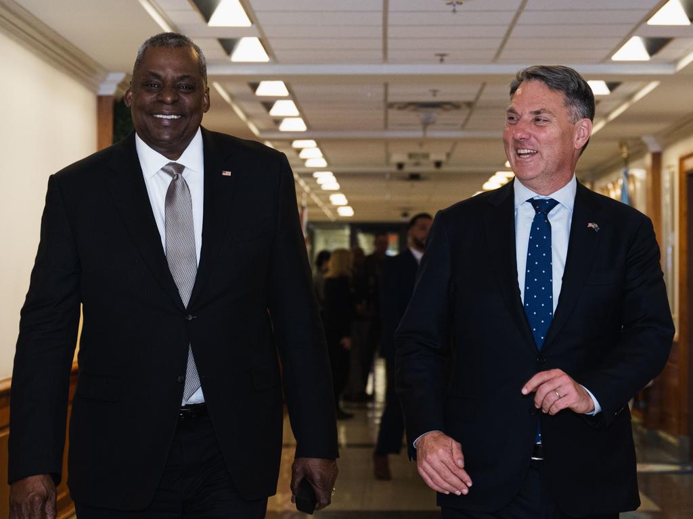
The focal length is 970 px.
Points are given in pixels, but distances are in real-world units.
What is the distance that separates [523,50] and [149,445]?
17.6ft

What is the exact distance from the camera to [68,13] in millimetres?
5461

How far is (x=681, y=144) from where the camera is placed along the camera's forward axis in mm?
9398

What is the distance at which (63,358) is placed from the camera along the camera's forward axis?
228 centimetres

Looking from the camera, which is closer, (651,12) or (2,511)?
(2,511)

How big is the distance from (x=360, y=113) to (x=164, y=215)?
303 inches

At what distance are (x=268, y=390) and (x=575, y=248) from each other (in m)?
0.83

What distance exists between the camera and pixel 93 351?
7.43 feet

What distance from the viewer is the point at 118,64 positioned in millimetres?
6914

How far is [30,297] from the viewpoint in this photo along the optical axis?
2270 millimetres

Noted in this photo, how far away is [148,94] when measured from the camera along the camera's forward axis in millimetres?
2318

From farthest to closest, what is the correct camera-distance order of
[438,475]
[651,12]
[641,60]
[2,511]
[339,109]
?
[339,109]
[641,60]
[651,12]
[2,511]
[438,475]

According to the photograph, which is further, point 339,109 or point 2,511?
point 339,109

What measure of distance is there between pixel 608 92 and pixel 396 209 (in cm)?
1603

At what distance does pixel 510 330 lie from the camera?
2.35 meters

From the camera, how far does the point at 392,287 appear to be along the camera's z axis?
6688 millimetres

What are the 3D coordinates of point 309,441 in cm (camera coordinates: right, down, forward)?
(-9, 44, 235)

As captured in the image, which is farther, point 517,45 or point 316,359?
point 517,45

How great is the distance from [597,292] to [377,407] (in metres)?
8.70

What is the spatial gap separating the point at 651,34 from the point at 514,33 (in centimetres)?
90

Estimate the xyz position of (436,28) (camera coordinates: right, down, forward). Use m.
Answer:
(0.58, -1.50, 6.31)

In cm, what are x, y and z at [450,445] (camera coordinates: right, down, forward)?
(24, 43, 224)

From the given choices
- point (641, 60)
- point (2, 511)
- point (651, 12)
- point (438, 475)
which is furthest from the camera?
point (641, 60)
